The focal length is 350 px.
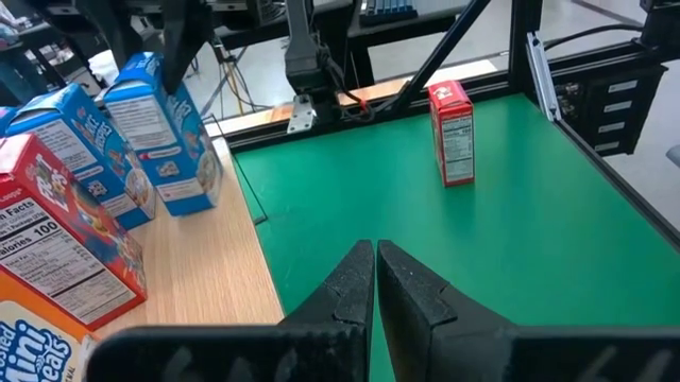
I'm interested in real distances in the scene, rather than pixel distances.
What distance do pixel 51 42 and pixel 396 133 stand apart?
4.091 metres

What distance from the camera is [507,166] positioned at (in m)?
0.487

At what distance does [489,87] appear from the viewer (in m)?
0.633

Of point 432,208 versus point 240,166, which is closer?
point 432,208

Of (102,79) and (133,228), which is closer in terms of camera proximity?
(133,228)

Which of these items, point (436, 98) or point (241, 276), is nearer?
point (241, 276)

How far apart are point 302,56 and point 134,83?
1.182 feet

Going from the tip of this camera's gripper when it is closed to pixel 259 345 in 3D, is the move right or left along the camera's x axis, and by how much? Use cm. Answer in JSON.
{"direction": "left", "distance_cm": 1.9}

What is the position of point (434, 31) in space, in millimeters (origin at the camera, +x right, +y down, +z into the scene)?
(249, -447, 937)

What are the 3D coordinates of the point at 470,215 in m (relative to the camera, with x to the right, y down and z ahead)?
(0.160, 0.027, 0.434)

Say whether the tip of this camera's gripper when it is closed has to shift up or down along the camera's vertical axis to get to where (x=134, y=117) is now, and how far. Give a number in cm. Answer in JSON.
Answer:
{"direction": "up", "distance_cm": 8.0}

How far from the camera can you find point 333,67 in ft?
1.994

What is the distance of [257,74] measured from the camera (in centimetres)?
334.7

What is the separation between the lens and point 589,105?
0.629 m

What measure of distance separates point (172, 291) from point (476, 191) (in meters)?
0.378

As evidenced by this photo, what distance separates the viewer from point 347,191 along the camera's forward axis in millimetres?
529

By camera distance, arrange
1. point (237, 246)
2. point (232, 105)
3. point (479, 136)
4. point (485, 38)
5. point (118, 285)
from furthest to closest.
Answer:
1. point (232, 105)
2. point (485, 38)
3. point (479, 136)
4. point (237, 246)
5. point (118, 285)

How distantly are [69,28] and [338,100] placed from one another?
1.429 ft

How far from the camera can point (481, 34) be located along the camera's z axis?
2.623 metres

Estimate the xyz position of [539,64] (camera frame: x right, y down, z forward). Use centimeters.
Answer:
(31.7, -21.0, 55.1)

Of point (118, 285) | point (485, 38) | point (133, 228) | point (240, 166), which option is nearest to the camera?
point (118, 285)

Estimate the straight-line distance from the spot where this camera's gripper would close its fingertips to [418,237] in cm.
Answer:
33.1

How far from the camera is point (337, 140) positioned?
25.51 inches

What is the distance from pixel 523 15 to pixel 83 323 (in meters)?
0.669

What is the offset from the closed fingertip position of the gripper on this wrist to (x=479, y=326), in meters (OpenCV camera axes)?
(0.013, 0.003, -0.053)

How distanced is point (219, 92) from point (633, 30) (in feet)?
10.380

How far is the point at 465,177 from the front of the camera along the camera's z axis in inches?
18.51
